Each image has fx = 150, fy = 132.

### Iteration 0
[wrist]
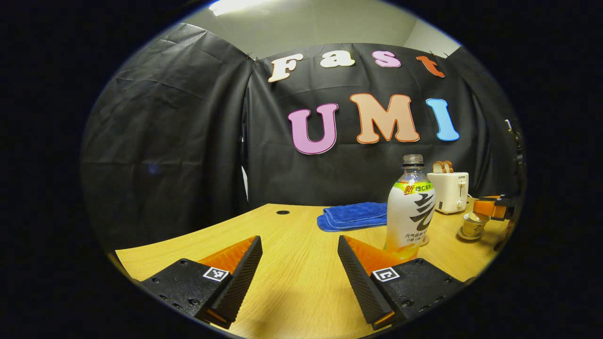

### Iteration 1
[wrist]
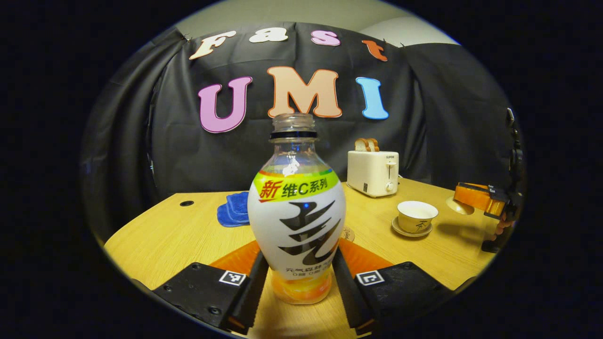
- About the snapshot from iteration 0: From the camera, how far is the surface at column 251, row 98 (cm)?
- ~92.4 cm
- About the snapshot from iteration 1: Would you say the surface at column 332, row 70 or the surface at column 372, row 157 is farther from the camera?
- the surface at column 332, row 70
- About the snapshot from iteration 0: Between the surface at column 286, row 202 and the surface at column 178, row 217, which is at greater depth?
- the surface at column 286, row 202
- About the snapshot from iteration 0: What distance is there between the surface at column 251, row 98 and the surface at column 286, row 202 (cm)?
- ~86.9 cm
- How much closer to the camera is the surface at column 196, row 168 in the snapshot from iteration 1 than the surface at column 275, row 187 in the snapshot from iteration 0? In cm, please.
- 25.0 cm
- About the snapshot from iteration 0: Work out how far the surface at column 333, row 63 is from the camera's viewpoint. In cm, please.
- ~80.1 cm
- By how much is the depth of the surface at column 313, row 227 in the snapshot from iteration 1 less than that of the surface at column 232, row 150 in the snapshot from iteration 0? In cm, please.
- 76.2 cm
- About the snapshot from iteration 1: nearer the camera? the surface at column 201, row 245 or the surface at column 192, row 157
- the surface at column 201, row 245
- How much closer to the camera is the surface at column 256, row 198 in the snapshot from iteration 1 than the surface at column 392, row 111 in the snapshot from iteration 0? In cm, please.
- 60.4 cm
